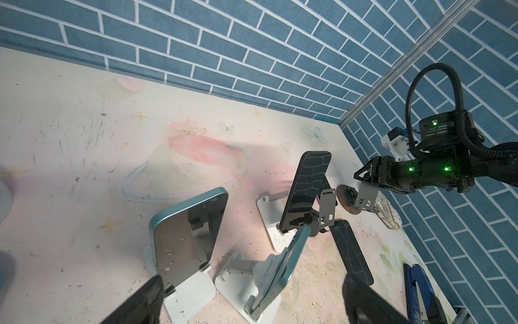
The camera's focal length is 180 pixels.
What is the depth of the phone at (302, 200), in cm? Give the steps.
Real size ≈ 15.1 cm
Edge pixels: (294, 228), (319, 151)
Size in the image = √((319 - 294)² + (228 - 151)²) = 81 px
Depth = focal length × real size / size in the image = 180 × 15.1 / 81 = 33.6 cm
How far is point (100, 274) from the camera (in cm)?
23.4
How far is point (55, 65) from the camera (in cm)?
35.3
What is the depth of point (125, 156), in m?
0.325
